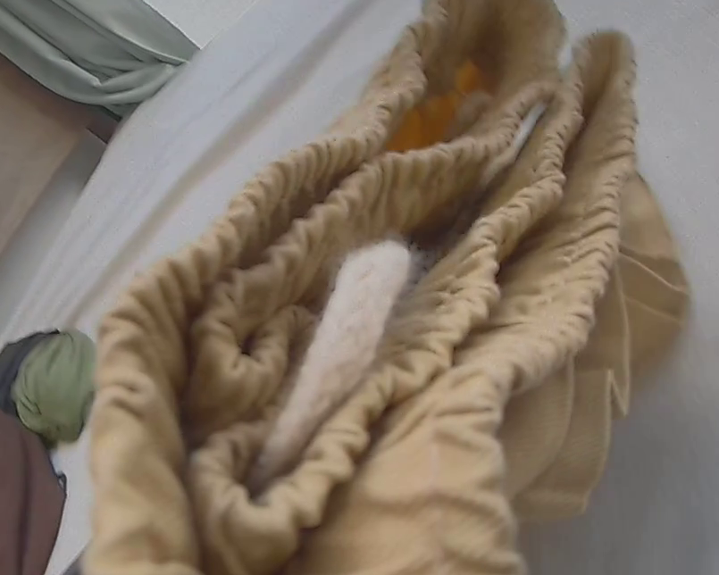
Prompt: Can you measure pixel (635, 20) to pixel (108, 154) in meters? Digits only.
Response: 1.101

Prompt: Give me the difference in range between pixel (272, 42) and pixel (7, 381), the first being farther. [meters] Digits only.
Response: 0.207

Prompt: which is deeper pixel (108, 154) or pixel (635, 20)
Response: pixel (108, 154)

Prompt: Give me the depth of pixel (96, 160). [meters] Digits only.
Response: 1.116

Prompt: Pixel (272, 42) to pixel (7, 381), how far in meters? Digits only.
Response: 0.559

